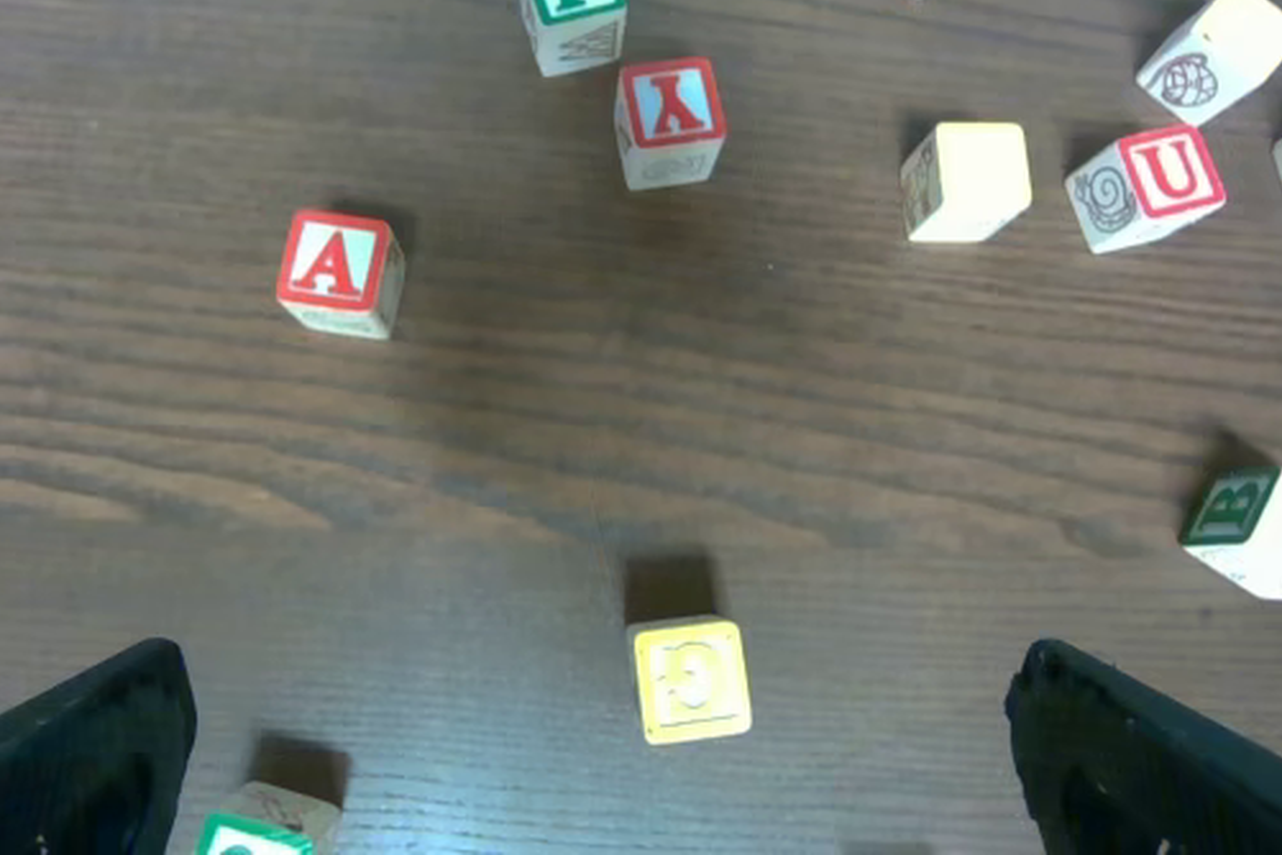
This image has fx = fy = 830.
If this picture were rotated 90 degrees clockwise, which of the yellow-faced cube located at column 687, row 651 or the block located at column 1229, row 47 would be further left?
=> the yellow-faced cube
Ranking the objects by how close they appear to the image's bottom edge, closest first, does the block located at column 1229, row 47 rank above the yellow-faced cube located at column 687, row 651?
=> no
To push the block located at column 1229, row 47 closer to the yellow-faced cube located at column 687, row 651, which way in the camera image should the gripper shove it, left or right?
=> left
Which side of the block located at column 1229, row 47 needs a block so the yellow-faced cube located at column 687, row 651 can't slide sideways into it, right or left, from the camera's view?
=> left
